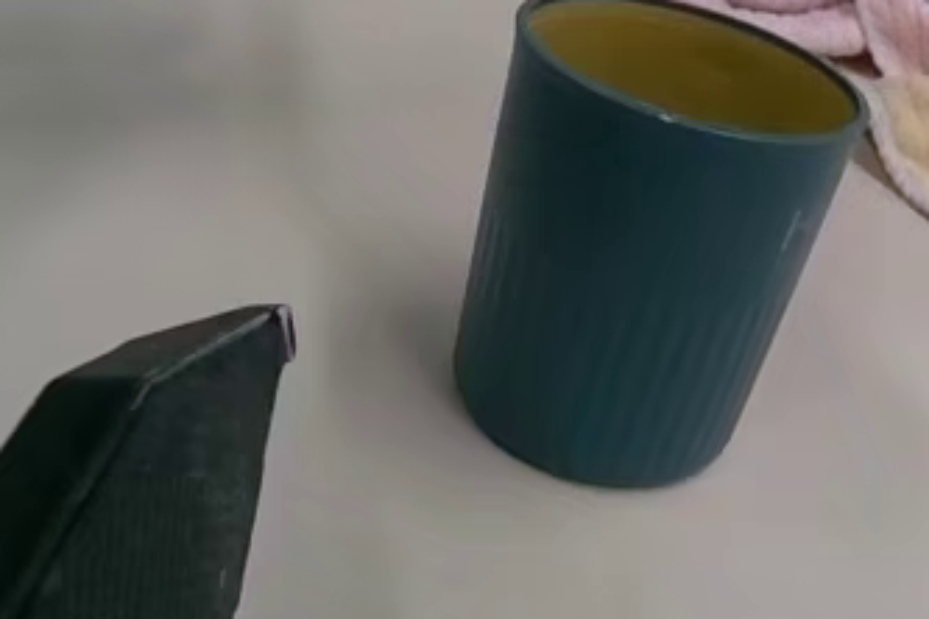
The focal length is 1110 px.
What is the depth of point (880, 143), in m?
0.491
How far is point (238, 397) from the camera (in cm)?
8.9
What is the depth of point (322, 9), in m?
0.475
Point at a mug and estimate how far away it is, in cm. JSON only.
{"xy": [648, 235], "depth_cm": 22.8}
